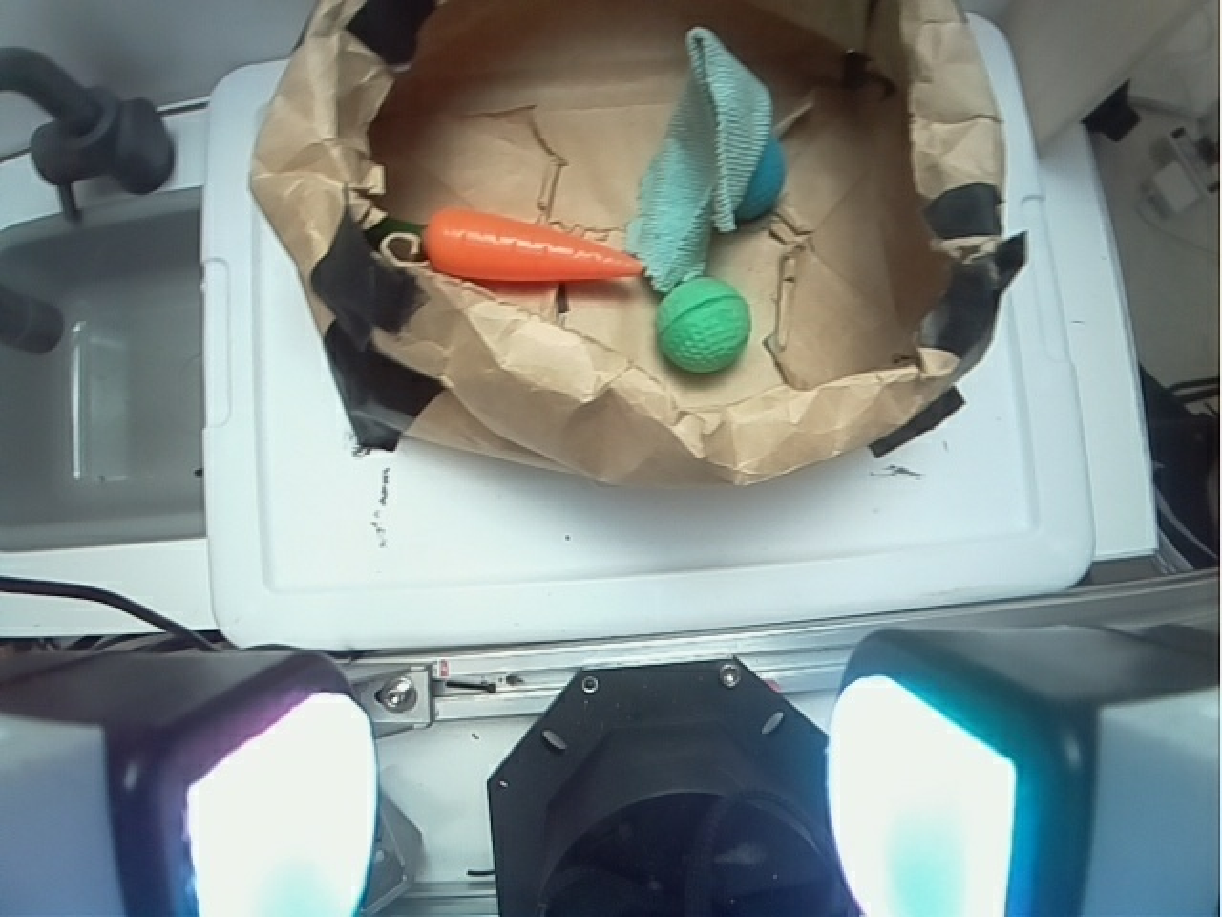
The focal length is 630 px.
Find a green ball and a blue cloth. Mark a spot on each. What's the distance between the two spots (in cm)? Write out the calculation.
Green ball: at (701, 314), depth ~ 26.1 cm
Blue cloth: at (718, 132), depth ~ 23.8 cm
Difference across the image ~ 6.5 cm
Depth difference = 26.1 - 23.8 = 2.3 cm
Straight-line distance = sqrt(difference across the image**2 + depth difference**2) = sqrt(6.5**2 + 2.3**2) = 6.9 cm
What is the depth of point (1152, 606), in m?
0.27
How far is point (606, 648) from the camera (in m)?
0.28
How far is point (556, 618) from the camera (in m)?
0.28
